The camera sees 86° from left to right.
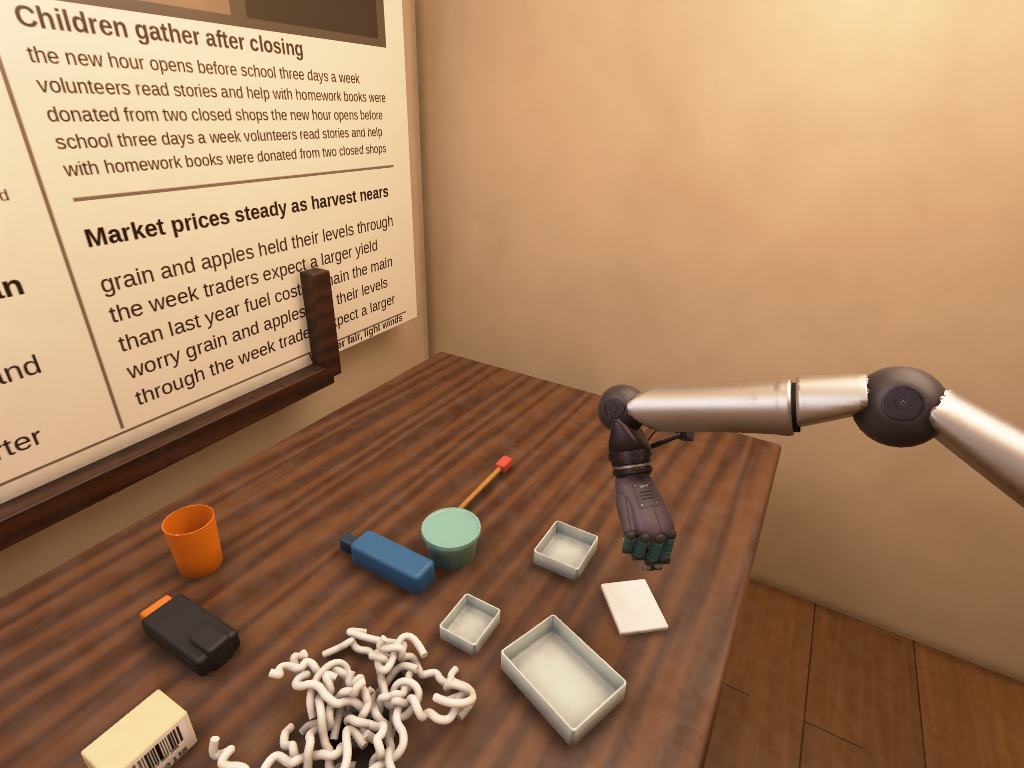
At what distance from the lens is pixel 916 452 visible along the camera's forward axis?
153.3 cm

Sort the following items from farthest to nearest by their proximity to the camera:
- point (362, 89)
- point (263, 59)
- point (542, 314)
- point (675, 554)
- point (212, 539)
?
point (542, 314)
point (362, 89)
point (263, 59)
point (675, 554)
point (212, 539)

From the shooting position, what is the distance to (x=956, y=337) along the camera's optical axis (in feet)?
4.554

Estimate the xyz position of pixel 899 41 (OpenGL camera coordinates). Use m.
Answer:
(0.865, 0.765, -1.234)

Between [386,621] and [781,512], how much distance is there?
4.675ft

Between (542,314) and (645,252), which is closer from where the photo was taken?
(645,252)

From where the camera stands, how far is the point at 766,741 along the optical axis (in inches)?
56.97

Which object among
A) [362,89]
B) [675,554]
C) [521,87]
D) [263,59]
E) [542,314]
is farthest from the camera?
[542,314]

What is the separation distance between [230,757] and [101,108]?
3.561 feet

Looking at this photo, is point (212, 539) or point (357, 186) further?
point (357, 186)

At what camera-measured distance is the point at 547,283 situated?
1907 millimetres

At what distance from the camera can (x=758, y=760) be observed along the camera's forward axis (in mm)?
1404

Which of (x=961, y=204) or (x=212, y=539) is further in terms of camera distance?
(x=961, y=204)

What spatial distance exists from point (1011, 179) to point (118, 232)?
188.9cm

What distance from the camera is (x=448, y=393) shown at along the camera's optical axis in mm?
1545

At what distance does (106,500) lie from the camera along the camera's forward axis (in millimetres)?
1310

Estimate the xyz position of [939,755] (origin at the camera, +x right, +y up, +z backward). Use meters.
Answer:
(1.106, -0.961, -1.429)

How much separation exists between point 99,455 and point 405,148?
3.819 ft

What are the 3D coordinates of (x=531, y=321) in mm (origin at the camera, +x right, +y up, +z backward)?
(71, 226, -1999)

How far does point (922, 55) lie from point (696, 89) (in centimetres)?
48.7

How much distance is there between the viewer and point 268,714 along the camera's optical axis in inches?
28.67

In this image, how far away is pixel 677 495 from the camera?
1.169m

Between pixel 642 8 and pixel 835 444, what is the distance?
1.331m
